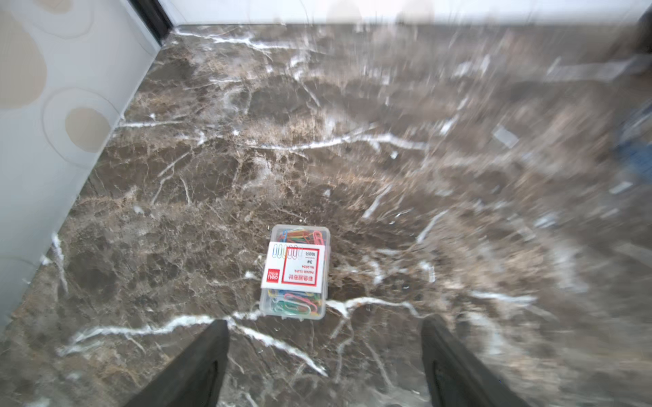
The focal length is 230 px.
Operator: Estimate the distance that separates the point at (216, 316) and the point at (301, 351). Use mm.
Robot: 80 mm
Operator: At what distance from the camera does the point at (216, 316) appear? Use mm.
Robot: 201 mm
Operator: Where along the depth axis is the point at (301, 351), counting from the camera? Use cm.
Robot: 18.5 cm
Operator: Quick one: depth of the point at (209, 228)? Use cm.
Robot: 23.4 cm
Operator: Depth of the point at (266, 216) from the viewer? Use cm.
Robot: 23.3 cm
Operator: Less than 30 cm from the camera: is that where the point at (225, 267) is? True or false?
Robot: true
